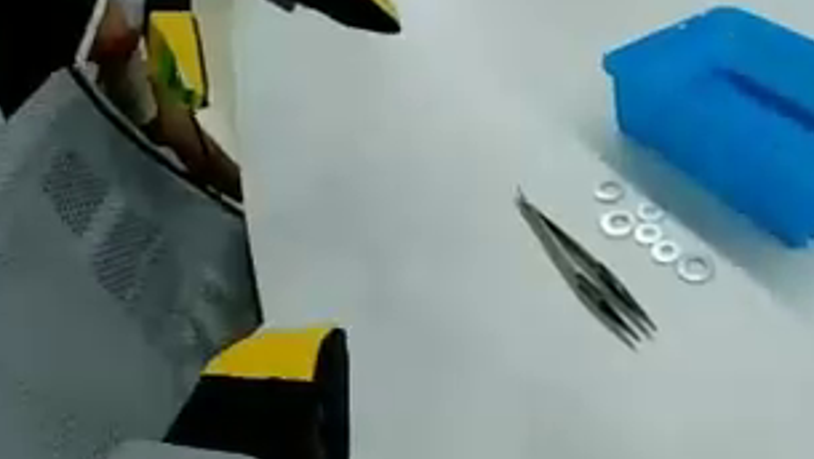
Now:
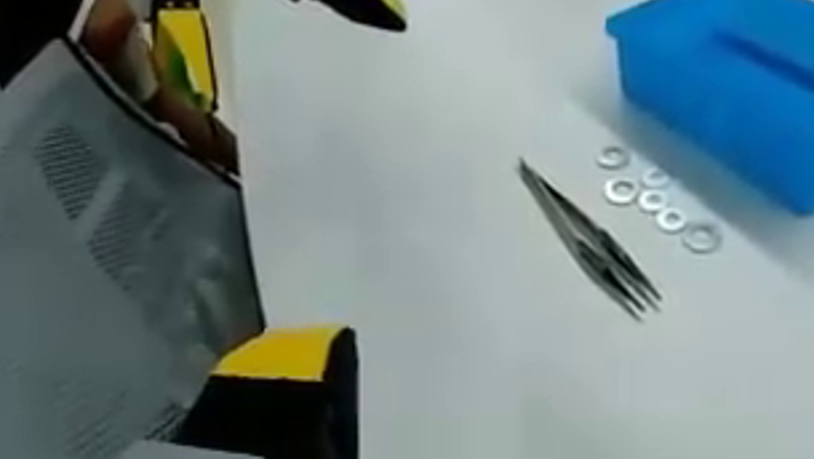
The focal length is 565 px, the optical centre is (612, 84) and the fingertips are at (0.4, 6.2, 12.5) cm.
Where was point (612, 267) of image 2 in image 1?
[608, 298]
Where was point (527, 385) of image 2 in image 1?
[525, 410]
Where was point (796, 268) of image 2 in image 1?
[787, 297]
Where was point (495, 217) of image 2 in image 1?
[493, 249]
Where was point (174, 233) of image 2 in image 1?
[173, 254]
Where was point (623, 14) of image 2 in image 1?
[619, 50]
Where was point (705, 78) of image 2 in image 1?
[700, 113]
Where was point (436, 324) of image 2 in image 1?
[437, 351]
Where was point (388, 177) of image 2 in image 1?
[389, 208]
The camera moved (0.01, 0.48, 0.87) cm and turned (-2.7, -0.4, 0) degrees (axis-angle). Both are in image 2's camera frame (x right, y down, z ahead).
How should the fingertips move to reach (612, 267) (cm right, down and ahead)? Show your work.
Match in image 1: (608, 298)
Lens distortion: small
Without the rotation = (608, 298) rotated by (2.7, 0.4, 0) degrees = (612, 268)
Disparity in y = 268 - 267 = 1 px, too small to triangulate
Estimated depth ≈ 25.7 cm
Right of the camera ≈ 0.0 cm
Down from the camera ≈ 8.6 cm
From the fingertips = (right, down, depth) - fingertips = (0.0, 8.6, 25.7) - (0.4, 6.2, 12.5) = (-0.4, 2.4, 13.2) cm
Between the fingers? no
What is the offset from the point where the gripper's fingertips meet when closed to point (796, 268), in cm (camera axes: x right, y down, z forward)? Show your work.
Match in image 1: (787, 297)
Lens distortion: too large to triangulate
Estimated depth ≈ 24.7 cm
Right of the camera ≈ 8.7 cm
Down from the camera ≈ 8.7 cm
From the fingertips = (right, down, depth) - fingertips = (8.7, 8.7, 24.7) - (0.4, 6.2, 12.5) = (8.3, 2.5, 12.2) cm
Between the fingers? no
